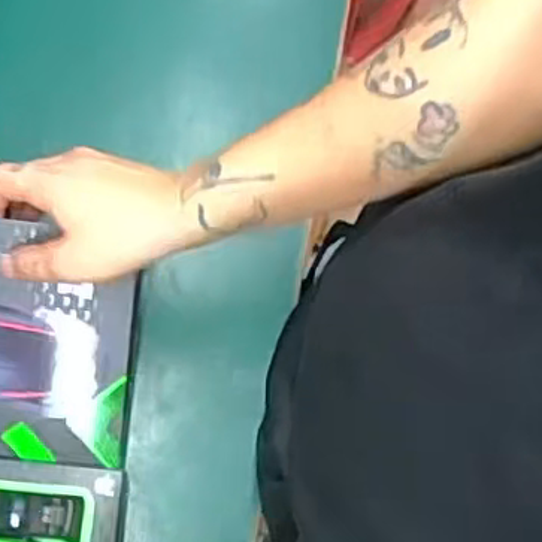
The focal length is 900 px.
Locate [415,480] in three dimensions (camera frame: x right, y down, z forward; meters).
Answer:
(0.059, 0.086, 0.375)

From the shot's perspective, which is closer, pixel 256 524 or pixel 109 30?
pixel 256 524

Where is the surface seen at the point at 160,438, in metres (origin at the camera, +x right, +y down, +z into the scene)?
(-0.079, 0.119, 0.633)

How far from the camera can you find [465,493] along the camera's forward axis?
0.34m

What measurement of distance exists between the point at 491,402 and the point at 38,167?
11.21 inches

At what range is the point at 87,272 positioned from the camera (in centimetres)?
49.1

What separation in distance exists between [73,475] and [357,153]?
27.9 centimetres

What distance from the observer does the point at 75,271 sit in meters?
0.49

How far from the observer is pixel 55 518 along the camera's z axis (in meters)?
0.57

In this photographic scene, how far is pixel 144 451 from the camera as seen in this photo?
0.63 metres

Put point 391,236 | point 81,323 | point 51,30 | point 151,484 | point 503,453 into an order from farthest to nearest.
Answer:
point 51,30 > point 151,484 > point 81,323 > point 391,236 > point 503,453

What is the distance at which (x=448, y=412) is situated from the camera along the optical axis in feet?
1.20

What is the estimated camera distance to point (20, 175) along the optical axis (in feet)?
1.64

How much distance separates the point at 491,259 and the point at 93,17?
58.9cm

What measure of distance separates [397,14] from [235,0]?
616 millimetres

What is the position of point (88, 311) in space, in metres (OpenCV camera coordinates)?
(-0.113, 0.025, 0.548)

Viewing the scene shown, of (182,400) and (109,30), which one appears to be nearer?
(182,400)

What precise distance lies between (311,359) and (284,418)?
0.04 m

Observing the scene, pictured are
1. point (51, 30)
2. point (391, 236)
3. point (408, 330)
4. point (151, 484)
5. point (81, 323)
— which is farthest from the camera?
point (51, 30)

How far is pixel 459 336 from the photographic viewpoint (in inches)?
14.56

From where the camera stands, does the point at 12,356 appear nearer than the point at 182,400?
Yes

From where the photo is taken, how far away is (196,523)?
0.63 meters

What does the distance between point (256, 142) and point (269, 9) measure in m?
0.43
